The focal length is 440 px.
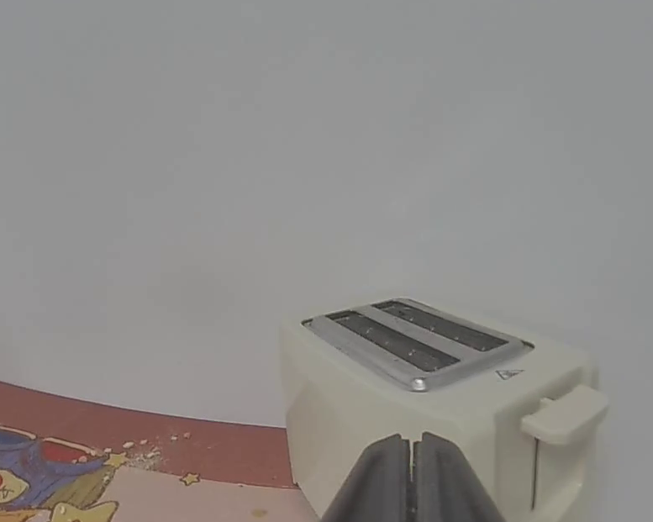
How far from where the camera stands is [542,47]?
1.185ft

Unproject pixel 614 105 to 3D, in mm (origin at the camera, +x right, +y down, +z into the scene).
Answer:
(280, -152, 352)

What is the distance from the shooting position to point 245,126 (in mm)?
448

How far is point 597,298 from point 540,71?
23.9 centimetres

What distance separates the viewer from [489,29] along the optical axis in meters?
0.372

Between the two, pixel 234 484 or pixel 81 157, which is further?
pixel 81 157

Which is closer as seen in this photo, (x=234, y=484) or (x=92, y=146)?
(x=234, y=484)

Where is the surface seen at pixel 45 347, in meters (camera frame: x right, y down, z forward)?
(-0.386, 0.121, 0.563)

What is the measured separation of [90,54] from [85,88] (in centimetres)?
4.2

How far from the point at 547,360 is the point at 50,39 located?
0.658 m

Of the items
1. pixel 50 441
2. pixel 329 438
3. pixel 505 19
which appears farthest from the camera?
pixel 50 441

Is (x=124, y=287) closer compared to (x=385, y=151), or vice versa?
(x=385, y=151)

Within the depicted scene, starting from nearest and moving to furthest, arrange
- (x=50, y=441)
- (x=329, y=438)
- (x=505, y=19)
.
(x=329, y=438), (x=505, y=19), (x=50, y=441)

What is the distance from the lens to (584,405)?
9.12 inches

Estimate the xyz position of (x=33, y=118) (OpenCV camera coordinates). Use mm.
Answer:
(-390, -173, 515)

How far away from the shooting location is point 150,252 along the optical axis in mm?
498

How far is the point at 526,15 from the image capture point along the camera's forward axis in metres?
0.359

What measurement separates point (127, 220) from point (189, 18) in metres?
0.237

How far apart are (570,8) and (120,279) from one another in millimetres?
580

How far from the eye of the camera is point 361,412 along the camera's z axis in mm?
254

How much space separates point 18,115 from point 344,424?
22.49 inches

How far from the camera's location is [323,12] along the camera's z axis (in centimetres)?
40.9

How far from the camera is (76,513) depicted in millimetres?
352
